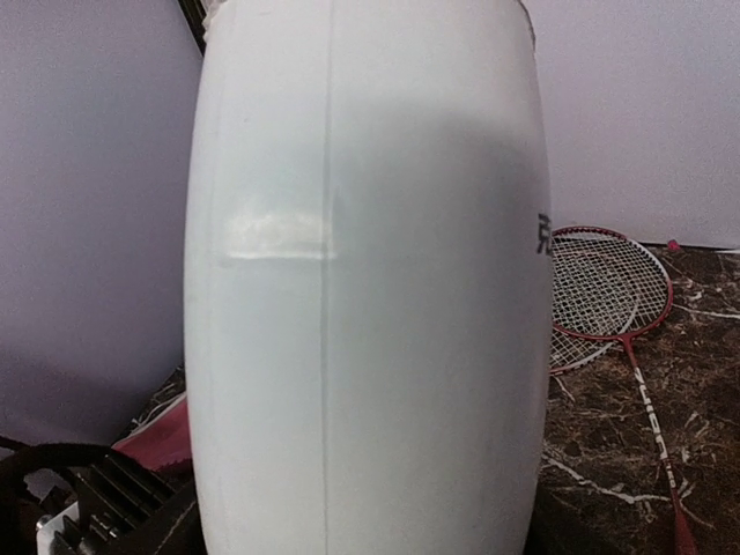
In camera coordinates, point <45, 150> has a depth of 44.8cm.
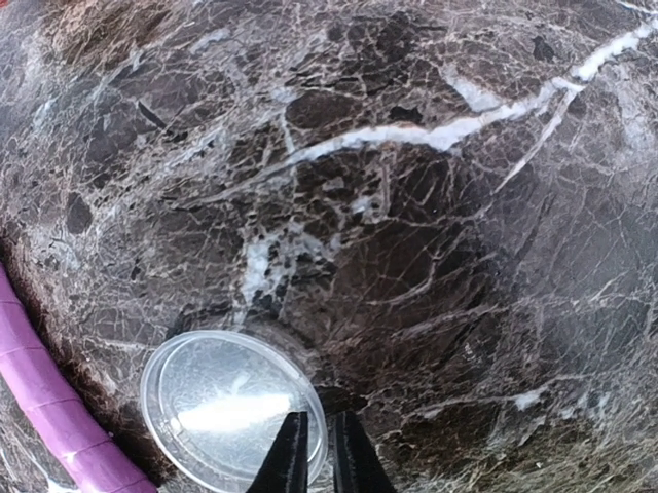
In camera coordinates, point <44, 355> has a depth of 11.5cm.
